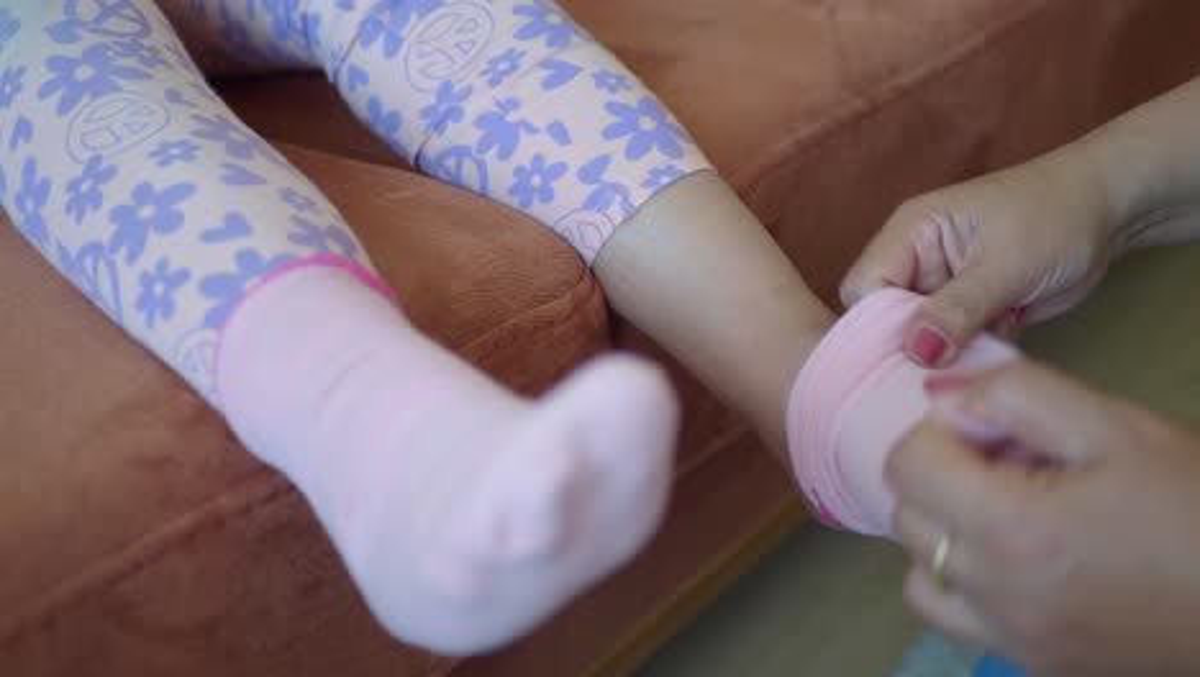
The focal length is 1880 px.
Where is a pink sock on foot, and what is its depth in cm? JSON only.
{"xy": [444, 460], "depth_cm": 64.9}
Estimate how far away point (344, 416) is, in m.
0.676
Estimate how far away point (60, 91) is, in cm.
79.5
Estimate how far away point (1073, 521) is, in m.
0.624
